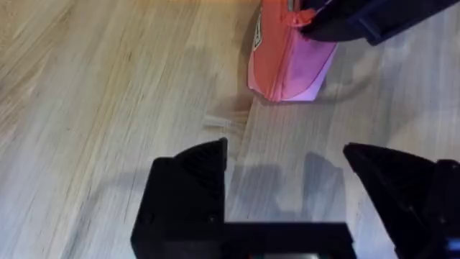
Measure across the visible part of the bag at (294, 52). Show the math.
True span ~ 8.1 cm
Opposite edges: (253, 44), (331, 60)
Apparent span = sqrt((331 - 253)**2 + (60 - 44)**2) = 80 px
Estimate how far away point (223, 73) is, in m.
0.297
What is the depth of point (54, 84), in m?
0.282
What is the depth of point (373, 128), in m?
0.296
